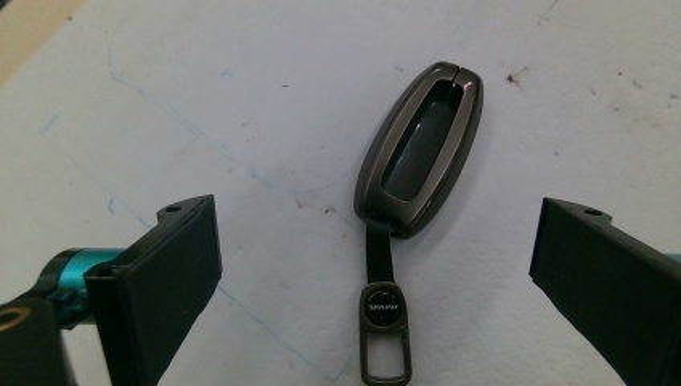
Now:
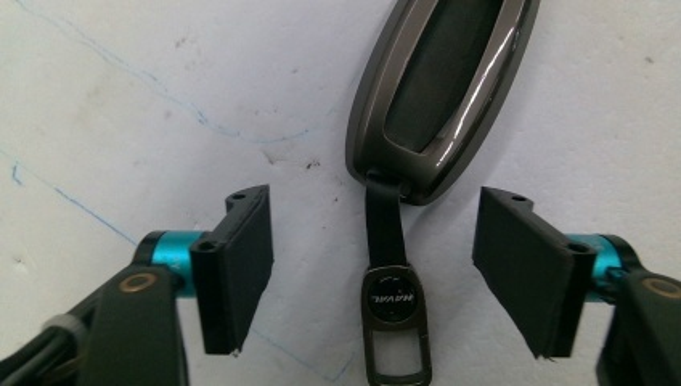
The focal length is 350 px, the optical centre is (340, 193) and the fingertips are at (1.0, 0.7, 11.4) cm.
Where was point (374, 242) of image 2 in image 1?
[371, 265]
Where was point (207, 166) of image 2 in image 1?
[253, 207]
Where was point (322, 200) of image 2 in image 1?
[334, 235]
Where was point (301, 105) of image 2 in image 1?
[324, 169]
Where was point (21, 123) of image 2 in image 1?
[124, 170]
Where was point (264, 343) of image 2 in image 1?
[280, 346]
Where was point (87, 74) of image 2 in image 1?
[177, 141]
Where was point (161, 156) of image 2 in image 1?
[220, 198]
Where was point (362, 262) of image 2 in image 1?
[361, 283]
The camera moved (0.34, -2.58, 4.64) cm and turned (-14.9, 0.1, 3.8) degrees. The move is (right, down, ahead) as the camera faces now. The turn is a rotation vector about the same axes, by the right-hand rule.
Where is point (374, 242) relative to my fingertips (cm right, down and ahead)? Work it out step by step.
In image 1: (371, 265)
Lens distortion: small
Corrected for the turn = (371, 265) rotated by (14.9, -0.1, -3.8) degrees = (371, 171)
Disparity in y = 171 − 242 = -71 px
Pixels from centre = 171 − 193 = -22 px
Depth = (focal length × move down − pixels from centre × move ahead) ÷ disparity = (350 × (-2.58) − (-22) × 4.64) ÷ (-71) = (-903 − (-102.08)) ÷ (-71) = -800.92 ÷ (-71) = 11.3 cm
Right of the camera = (x − centre x) × depth ÷ focal length = (374 − 340) × 11.3 ÷ 350 = 1.1 cm
Down from the camera = (y − centre y) × depth ÷ focal length = (242 − 193) × 11.3 ÷ 350 = 1.6 cm
Offset = (right, down, depth) − fingertips = (1.1, 1.6, 11.3) − (1.0, 0.7, 11.4) = (0.1, 0.9, -0.1) cm
Between the fingers? yes
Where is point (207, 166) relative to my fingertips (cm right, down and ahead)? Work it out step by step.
In image 1: (253, 207)
Lens distortion: small
Corrected for the turn = (253, 207) rotated by (14.9, -0.1, -3.8) degrees = (249, 121)
Disparity in y = 121 − 166 = -45 px
Pixels from centre = 121 − 193 = -72 px
Depth = (focal length × move down − pixels from centre × move ahead) ÷ disparity = (350 × (-2.58) − (-72) × 4.64) ÷ (-45) = (-903 − (-334.08)) ÷ (-45) = -568.92 ÷ (-45) = 12.6 cm
Right of the camera = (x − centre x) × depth ÷ focal length = (207 − 340) × 12.6 ÷ 350 = -4.8 cm
Down from the camera = (y − centre y) × depth ÷ focal length = (166 − 193) × 12.6 ÷ 350 = -1.0 cm
Offset = (right, down, depth) − fingertips = (-4.8, -1.0, 12.6) − (1.0, 0.7, 11.4) = (-5.8, -1.7, 1.2) cm
Between the fingers? no
